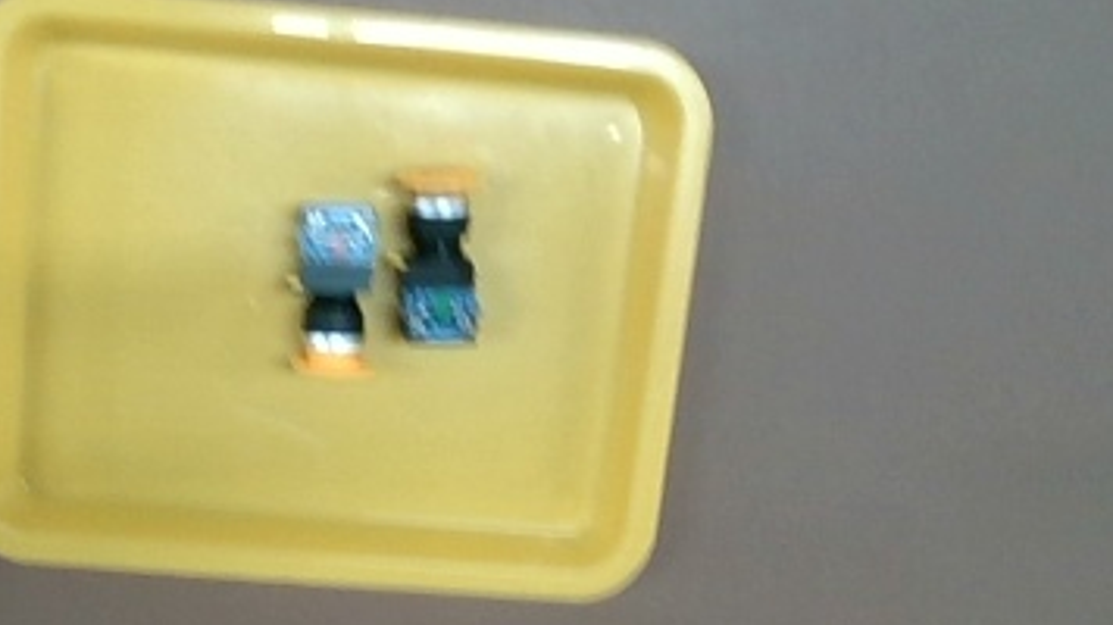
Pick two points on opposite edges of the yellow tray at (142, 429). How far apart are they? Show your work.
Real size ≈ 26.8 cm
Edges: (296, 581), (345, 11)
Size in pixels = √((345 - 296)² + (581 - 11)²) = 572 px
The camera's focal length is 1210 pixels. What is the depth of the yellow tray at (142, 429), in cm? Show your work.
Depth = focal length × real size / size in pixels = 1210 × 26.8 / 572 = 56.7 cm
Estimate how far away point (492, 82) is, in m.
0.571
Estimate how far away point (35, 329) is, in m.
0.580
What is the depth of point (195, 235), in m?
0.577
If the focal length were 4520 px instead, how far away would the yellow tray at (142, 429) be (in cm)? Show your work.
Depth = focal length × real size / size in pixels = 4520 × 26.8 / 572 = 211.8 cm
